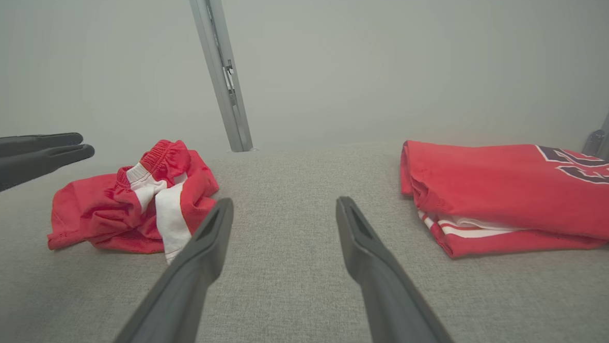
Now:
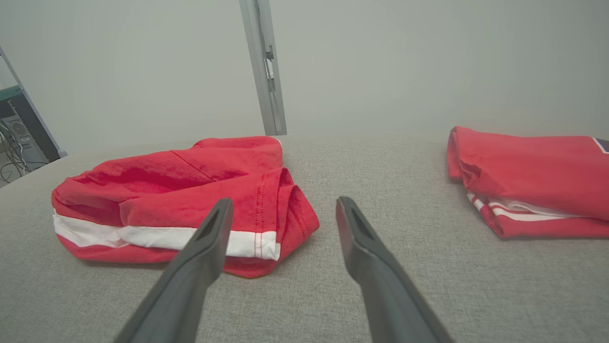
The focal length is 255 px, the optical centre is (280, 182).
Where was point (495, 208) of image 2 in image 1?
[444, 227]
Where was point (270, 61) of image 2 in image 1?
[229, 70]
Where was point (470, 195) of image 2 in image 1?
[420, 213]
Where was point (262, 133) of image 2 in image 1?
[227, 148]
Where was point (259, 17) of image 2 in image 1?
[216, 31]
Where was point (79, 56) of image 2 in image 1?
[27, 74]
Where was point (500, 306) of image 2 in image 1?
[450, 335]
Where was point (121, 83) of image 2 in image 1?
[73, 101]
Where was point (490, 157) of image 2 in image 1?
[439, 172]
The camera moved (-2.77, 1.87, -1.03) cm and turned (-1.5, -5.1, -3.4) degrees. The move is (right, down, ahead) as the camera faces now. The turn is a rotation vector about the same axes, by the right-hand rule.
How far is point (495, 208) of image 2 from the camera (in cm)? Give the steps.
Same point in image 1: (444, 227)
Lens distortion: small
Without the rotation = (444, 227) rotated by (1.5, 5.1, 3.4) degrees = (474, 234)
Parallax in y = 234 - 208 = 26 px
Pixels from centre = 234 - 182 = 52 px
Depth = (focal length * move down - pixels from centre * move ahead) / parallax = (255 * 1.87 - 52 * (-1.03)) / 26 = (476.85 - (-53.56)) / 26 = 530.41 / 26 = 20.4 cm
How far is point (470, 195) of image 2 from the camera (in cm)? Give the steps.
Same point in image 1: (420, 213)
Lens distortion: small
Without the rotation = (420, 213) rotated by (1.5, 5.1, 3.4) degrees = (449, 217)
Parallax in y = 217 - 195 = 22 px
Pixels from centre = 217 - 182 = 35 px
Depth = (focal length * move down - pixels from centre * move ahead) / parallax = (255 * 1.87 - 35 * (-1.03)) / 22 = (476.85 - (-36.05)) / 22 = 512.9 / 22 = 23.3 cm
